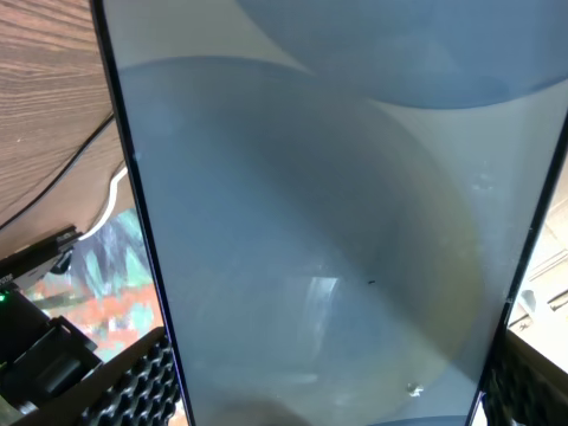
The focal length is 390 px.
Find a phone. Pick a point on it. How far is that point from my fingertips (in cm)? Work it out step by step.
Where the fingertips would meet: pixel (316, 349), depth ~ 9.5 cm
Phone: pixel (331, 237), depth ~ 7.7 cm
Ahead = object depth - fingertip depth = 7.7 - 9.5 = -1.8 cm
Right of the fingertips ~ 0.3 cm
Down from the fingertips ~ -2.9 cm
Total distance = sqrt(ahead**2 + right**2 + down**2) = sqrt((-1.8)**2 + 0.3**2 + (-2.9)**2) = 3.4 cm
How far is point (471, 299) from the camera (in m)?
0.082
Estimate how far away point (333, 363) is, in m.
0.091
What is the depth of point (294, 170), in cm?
7.1
